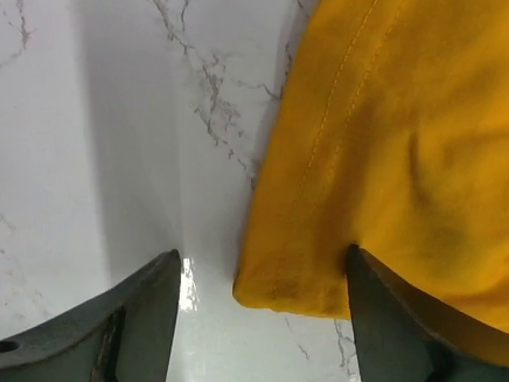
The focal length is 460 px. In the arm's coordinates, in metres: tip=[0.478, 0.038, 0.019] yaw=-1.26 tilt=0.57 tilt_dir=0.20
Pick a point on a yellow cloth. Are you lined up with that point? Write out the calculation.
Yellow cloth: at (453, 138)
Where the gripper would land: (261, 260)
Gap right in the image ≈ 0.055 m
Gap up in the image ≈ 0.041 m
Image right, in the arm's axes = (cos(yaw), sin(yaw)) = (cos(-1.26), sin(-1.26)) = (0.306, -0.952)
Image up, in the arm's axes = (-sin(yaw), cos(yaw)) = (0.952, 0.306)
Move = gap right × image right + gap up × image up = 0.055 × (0.306, -0.952) + 0.041 × (0.952, 0.306) = (0.056, -0.040) m
Target = tip + move = (0.478, 0.038) + (0.056, -0.040) = (0.534, -0.002) m
Distance to move = √(0.056² + (-0.040)²) = 0.069 m
Lined up (within 0.02 m)? 0.069 ≥ 0.02, so no
